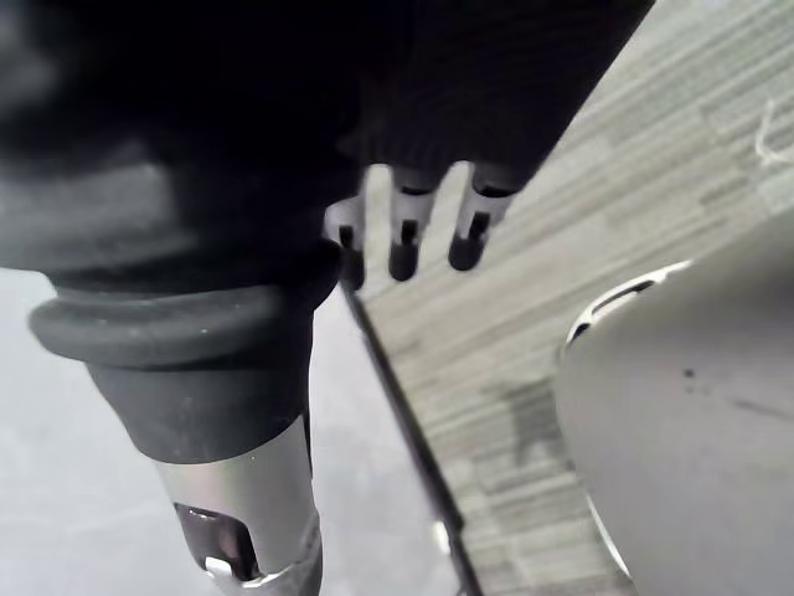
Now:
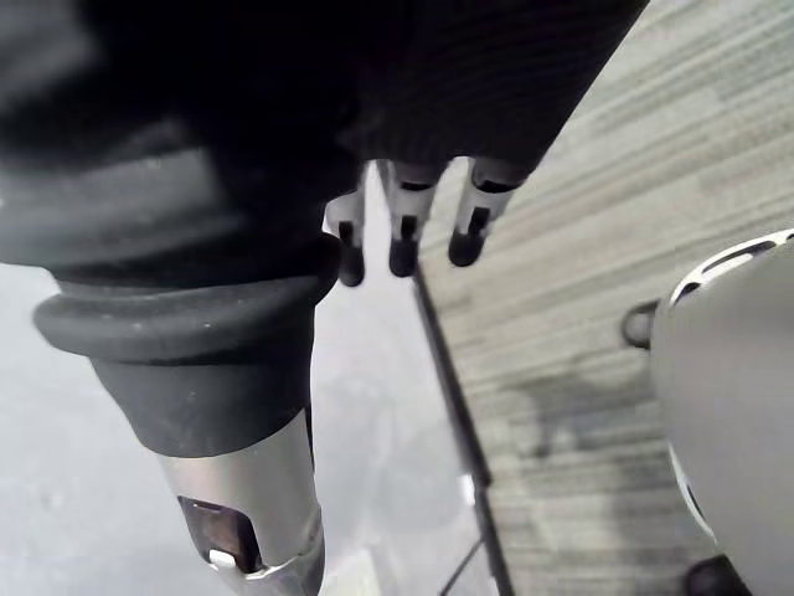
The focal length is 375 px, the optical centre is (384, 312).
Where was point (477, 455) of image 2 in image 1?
[446, 499]
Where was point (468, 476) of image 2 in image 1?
[440, 523]
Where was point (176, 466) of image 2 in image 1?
on the gripper
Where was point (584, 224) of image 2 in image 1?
[513, 263]
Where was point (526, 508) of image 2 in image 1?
[501, 546]
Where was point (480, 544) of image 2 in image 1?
[462, 592]
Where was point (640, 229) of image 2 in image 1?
[561, 263]
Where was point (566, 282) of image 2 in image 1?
[505, 318]
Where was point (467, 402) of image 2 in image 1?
[429, 445]
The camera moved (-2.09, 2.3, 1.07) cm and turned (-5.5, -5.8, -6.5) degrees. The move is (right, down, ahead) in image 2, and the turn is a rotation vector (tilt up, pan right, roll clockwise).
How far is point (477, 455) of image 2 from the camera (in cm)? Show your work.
In image 1: (446, 499)
Lens distortion: small
Corrected for the turn = (446, 499) rotated by (5.5, 5.8, 6.5) degrees = (463, 467)
Shift in x = 463 − 477 = -14 px
Pixels from centre = 463 − 384 = 79 px
Depth = (focal length × move right − pixels from centre × move ahead) / shift = (375 × (-2.09) − 79 × 1.07) / (-14) = (-783.75 − 84.53) / (-14) = -868.28 / (-14) = 62.0 cm
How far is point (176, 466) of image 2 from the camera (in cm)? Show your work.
In image 1: it moves with the camera, so can't triangulate
Depth by eye ≈ 7.0 cm
